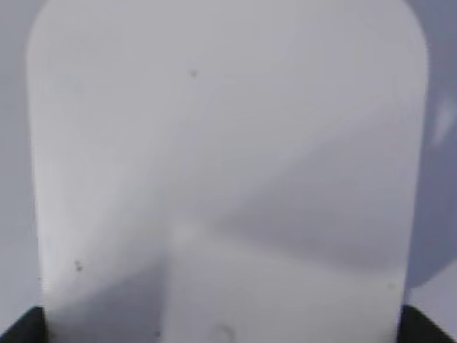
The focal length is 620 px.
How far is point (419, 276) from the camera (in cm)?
14.4
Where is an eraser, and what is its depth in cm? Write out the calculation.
Location: (222, 225)
Endpoints: (40, 253), (407, 253)
Apparent size = 407 − 40 = 367 px
Actual size ≈ 6.1 cm
Distance = focal length × actual size ÷ apparent size = 620 × 6.1 ÷ 367 = 10.3 cm
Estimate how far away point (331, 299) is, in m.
0.105
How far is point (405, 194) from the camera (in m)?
0.101
